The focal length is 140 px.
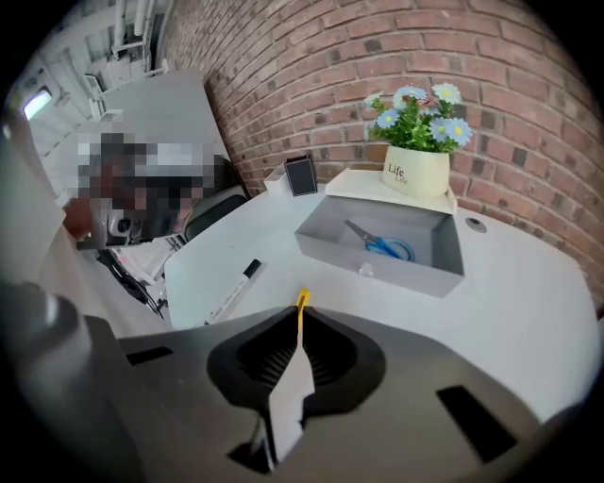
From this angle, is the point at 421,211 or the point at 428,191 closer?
the point at 428,191

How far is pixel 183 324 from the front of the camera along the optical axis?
196 millimetres

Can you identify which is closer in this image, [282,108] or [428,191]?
[428,191]

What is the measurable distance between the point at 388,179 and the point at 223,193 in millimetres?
754

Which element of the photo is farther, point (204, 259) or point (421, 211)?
point (204, 259)

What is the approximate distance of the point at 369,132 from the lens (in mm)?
218

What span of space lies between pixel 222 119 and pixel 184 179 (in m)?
0.91

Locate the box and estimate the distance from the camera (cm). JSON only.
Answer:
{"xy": [377, 271], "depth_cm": 18.0}

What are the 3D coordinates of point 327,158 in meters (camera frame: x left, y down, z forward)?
(-0.081, -0.286, 0.455)

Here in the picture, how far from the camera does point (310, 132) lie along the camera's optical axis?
0.42m

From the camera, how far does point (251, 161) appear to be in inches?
28.18

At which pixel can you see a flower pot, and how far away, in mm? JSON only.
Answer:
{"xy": [416, 171], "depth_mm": 178}

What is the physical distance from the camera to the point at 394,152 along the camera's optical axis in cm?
20.4

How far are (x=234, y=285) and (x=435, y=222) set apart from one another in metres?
0.38

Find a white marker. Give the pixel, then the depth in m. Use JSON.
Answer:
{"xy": [236, 288], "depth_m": 0.225}

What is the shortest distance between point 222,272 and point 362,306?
28.0 centimetres

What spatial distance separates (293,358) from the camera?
0.464 feet

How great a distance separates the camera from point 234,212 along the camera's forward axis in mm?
515

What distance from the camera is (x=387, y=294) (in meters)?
0.17

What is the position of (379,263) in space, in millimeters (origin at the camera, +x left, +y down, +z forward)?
(-97, 31, 168)
